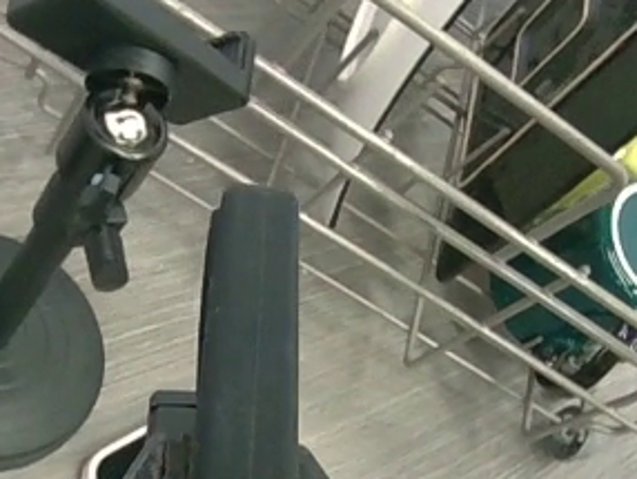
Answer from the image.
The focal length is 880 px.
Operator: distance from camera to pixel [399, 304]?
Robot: roughly 545mm
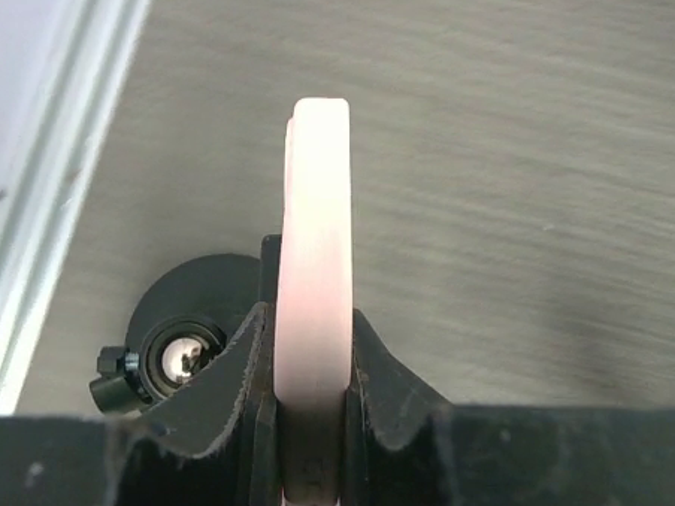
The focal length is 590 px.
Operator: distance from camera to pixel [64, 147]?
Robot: roughly 382mm
